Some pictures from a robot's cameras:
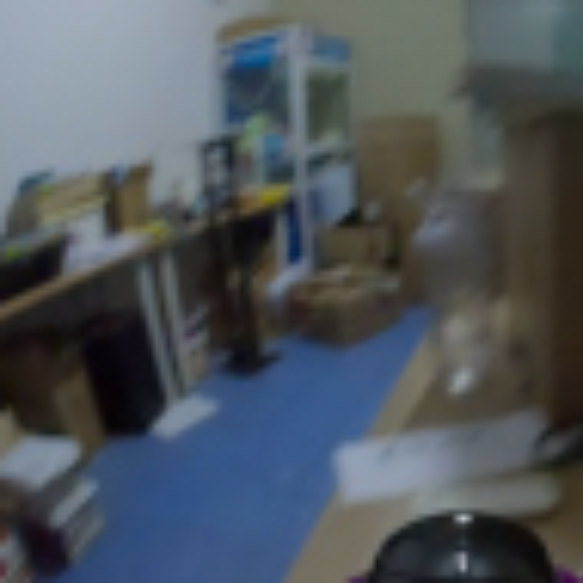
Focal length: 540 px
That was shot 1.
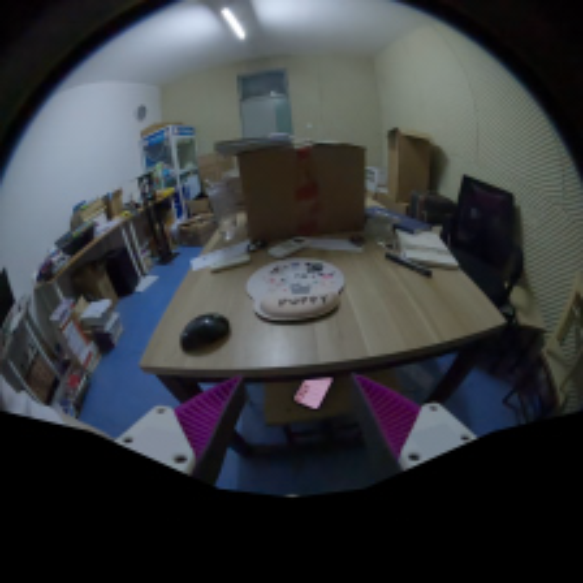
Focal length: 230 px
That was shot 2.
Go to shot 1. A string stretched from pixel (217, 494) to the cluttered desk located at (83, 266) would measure 3.3 feet.
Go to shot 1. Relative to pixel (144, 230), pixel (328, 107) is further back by 4.5 feet.
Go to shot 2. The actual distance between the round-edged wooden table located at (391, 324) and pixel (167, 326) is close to 1.5 feet.
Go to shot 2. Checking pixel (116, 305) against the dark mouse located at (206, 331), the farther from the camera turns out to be pixel (116, 305).
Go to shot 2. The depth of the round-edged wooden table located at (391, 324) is 1.3 feet.
